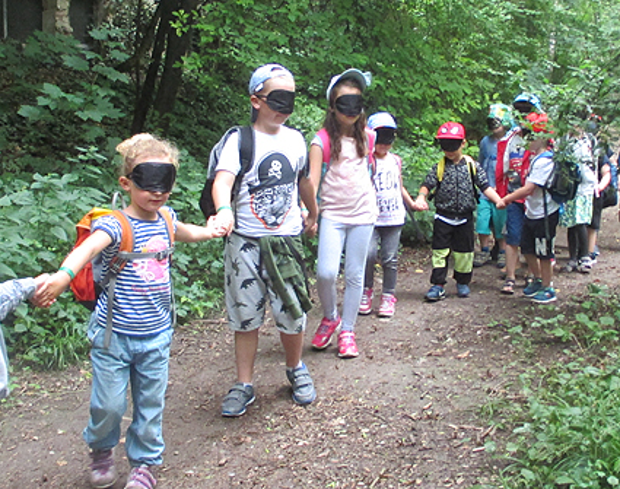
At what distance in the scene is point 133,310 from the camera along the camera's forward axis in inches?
132

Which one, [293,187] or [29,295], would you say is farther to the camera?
[293,187]

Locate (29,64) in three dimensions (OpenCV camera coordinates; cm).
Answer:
(-365, -235, 946)

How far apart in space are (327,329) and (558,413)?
7.33 feet

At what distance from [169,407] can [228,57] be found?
4.73 metres

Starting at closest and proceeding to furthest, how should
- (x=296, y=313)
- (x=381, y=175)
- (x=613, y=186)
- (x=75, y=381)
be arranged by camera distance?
(x=296, y=313), (x=75, y=381), (x=381, y=175), (x=613, y=186)

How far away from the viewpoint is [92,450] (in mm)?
3569

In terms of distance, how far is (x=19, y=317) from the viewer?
5.24m

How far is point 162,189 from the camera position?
11.1 feet

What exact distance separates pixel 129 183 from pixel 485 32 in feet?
31.6

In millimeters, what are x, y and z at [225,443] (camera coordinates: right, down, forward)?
(-471, 1109, 4078)

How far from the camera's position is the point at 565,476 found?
10.4 feet

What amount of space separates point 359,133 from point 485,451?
8.02 ft

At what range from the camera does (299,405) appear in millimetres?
4532

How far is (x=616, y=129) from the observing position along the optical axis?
5476 mm

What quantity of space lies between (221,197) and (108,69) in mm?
3936

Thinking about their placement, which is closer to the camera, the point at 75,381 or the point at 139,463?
the point at 139,463

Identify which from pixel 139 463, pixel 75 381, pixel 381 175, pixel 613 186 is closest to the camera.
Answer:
pixel 139 463

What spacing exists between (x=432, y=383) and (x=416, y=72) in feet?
14.7

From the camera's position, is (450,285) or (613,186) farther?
(613,186)

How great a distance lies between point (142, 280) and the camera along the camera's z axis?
3.38 meters

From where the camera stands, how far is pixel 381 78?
316 inches

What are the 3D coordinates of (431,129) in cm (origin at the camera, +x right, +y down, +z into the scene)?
(146, -138, 857)
